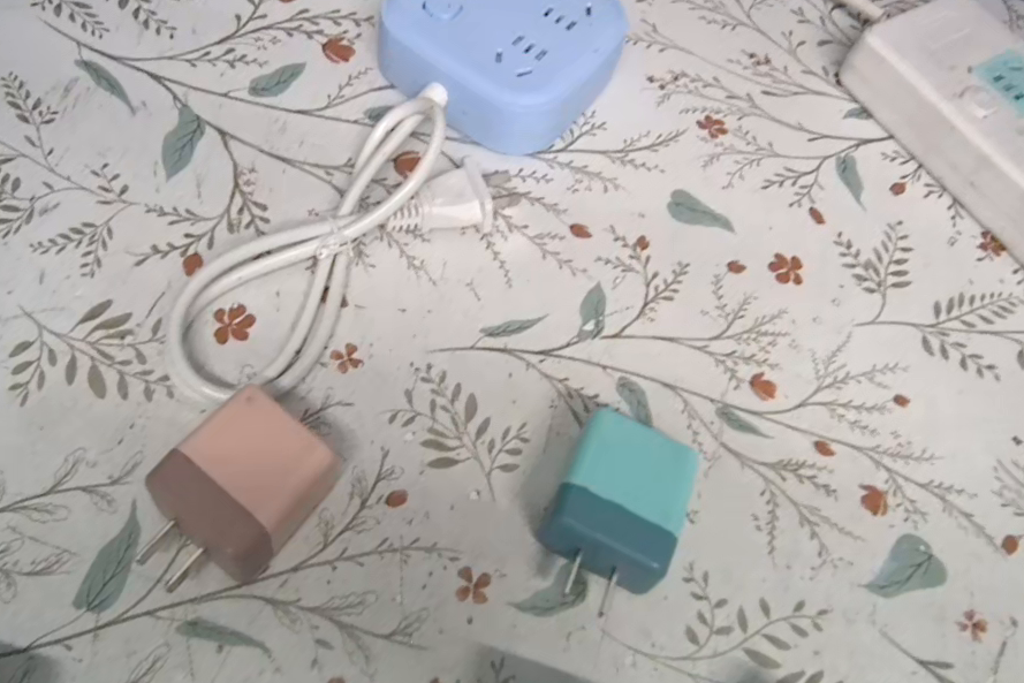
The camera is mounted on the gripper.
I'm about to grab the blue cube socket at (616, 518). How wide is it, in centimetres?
approximately 4.1 cm
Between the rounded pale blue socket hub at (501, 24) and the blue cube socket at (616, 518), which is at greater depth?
the rounded pale blue socket hub
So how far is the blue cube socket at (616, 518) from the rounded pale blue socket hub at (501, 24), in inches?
approximately 8.6 in
